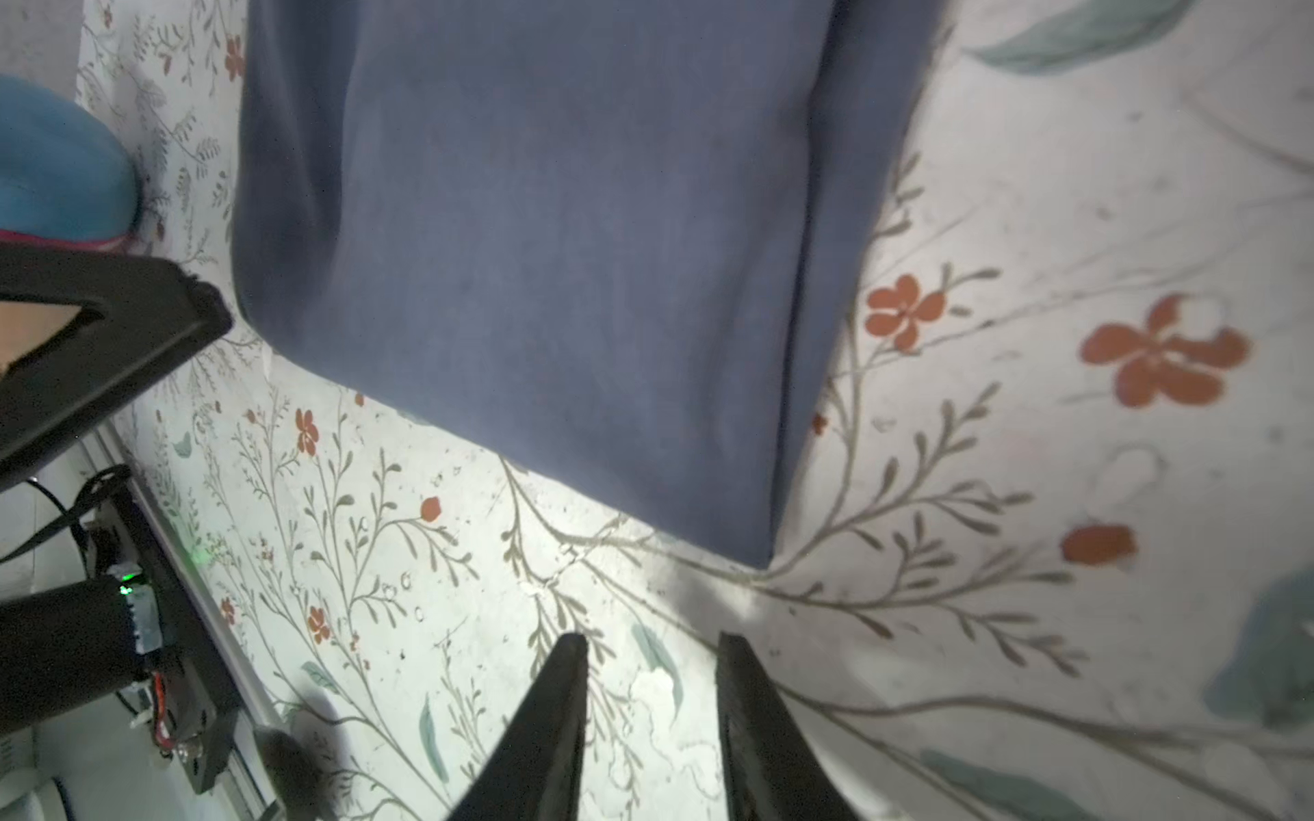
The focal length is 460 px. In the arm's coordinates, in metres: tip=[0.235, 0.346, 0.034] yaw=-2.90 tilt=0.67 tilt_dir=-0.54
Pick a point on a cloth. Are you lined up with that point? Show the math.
Cloth: pixel (558, 203)
Where the gripper would land, going straight down: (691, 626)
Error right in the image ~ -0.022 m
Error up in the image ~ 0.092 m
Image right, in the arm's axes = (cos(yaw), sin(yaw)) = (cos(-2.90), sin(-2.90)) = (-0.971, -0.239)
Image up, in the arm's axes = (-sin(yaw), cos(yaw)) = (0.239, -0.971)
Move = error right * image right + error up * image up = -0.022 * (-0.971, -0.239) + 0.092 * (0.239, -0.971) = (0.043, -0.084) m
Goal = tip + move = (0.235, 0.346) + (0.043, -0.084) = (0.278, 0.262) m
Length of the move = sqrt(0.043**2 + (-0.084)**2) = 0.094 m
Lined up (within 0.02 m)? 0.094 >= 0.02, so no
